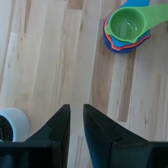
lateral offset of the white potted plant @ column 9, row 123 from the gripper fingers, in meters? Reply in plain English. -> It comes to 0.122 m left.
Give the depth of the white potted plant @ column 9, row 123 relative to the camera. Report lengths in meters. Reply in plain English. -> Maybe 0.307 m.
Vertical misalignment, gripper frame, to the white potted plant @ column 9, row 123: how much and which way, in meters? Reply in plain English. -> Estimate: 0.123 m down.
